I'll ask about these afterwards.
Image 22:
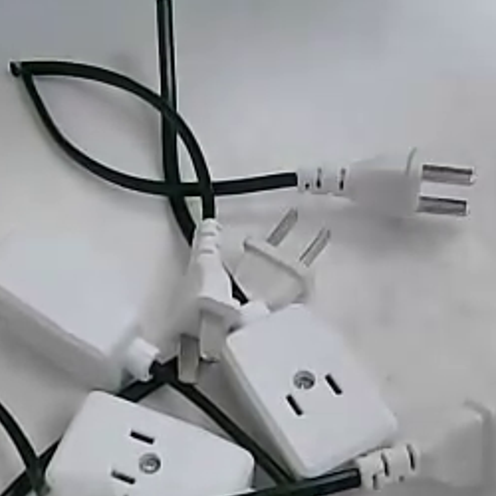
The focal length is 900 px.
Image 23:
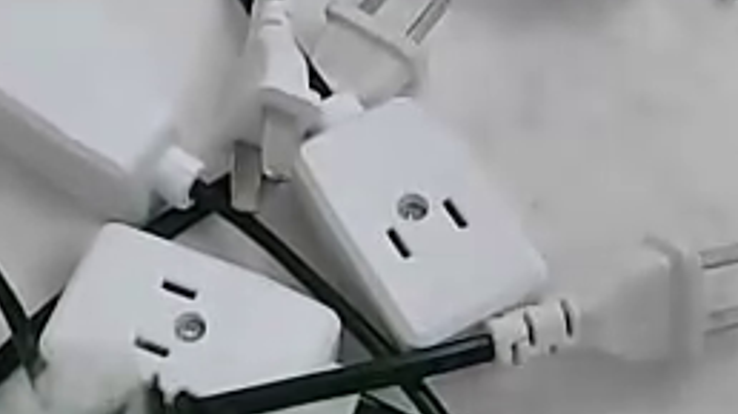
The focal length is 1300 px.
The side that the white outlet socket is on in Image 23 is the left.
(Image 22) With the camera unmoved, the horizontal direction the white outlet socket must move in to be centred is right.
